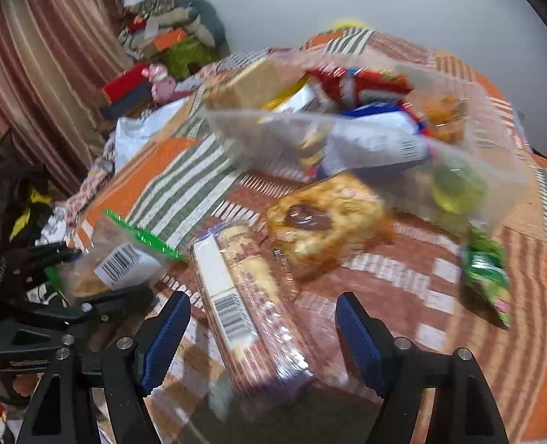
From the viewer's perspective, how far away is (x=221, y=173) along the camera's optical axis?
0.217 m

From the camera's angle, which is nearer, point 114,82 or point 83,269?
point 83,269

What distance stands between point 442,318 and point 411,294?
0.084 feet

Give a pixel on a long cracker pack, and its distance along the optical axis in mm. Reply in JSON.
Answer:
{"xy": [239, 289], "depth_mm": 108}

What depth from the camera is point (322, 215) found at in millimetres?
129

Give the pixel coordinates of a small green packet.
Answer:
(486,274)

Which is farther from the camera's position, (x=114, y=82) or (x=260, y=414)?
(x=114, y=82)

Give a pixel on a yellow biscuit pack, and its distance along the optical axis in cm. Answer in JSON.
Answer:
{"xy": [326, 221], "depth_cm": 12.6}

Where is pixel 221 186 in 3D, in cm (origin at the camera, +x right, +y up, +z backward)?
(-4.5, 3.2, -20.3)

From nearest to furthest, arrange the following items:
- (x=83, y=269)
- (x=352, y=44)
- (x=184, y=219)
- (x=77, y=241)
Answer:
(x=83, y=269)
(x=184, y=219)
(x=77, y=241)
(x=352, y=44)

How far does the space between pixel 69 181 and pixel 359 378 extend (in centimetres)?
184.4

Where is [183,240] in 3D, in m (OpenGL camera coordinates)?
(-0.069, -0.014, -0.170)

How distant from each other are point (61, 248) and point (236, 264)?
0.159 meters

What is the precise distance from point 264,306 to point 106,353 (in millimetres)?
71

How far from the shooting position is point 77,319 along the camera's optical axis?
0.084 meters

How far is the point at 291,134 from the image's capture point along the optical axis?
154 mm

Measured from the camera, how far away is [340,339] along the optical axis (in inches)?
4.30

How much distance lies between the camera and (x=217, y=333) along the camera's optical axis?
0.098 m

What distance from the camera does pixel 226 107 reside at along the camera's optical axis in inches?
6.32

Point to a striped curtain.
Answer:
(21, 80)

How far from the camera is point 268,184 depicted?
7.69 inches
